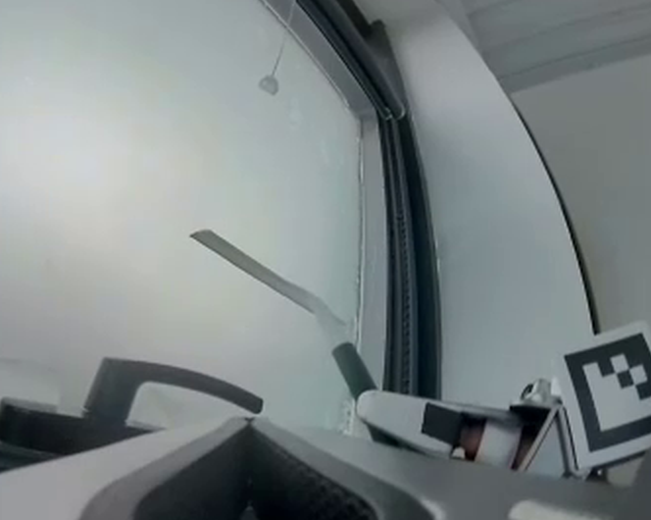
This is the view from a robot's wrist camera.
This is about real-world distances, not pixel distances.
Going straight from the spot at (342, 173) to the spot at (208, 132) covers 32.1 centimetres.
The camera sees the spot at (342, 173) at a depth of 56.9 centimetres.
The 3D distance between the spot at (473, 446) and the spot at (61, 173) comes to 31.2 centimetres.
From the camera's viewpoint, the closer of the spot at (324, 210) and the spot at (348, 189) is the spot at (324, 210).
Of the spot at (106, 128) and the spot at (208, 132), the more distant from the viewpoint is the spot at (208, 132).
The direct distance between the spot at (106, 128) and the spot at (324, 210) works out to 33.4 centimetres.
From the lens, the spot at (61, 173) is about 15.1 centimetres away.
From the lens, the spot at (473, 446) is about 14.6 centimetres away.
